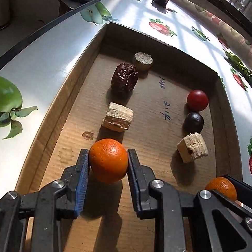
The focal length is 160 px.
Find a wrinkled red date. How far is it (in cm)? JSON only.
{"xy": [124, 79], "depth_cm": 16.1}
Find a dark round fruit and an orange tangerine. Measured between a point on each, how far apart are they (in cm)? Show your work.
Dark round fruit: at (194, 122), depth: about 16.4 cm
Orange tangerine: at (108, 160), depth: about 9.9 cm
Gap in the image plane: about 9.9 cm
Depth gap = 16.4 - 9.9 = 6.5 cm
Total distance = sqrt(gap in the image plane^2 + depth gap^2) = sqrt(9.9^2 + 6.5^2) = 11.8 cm
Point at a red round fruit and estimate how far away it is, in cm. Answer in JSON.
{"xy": [197, 99], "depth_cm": 18.0}
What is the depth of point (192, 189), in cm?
13.7
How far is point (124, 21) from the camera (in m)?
0.294
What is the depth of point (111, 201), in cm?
11.7
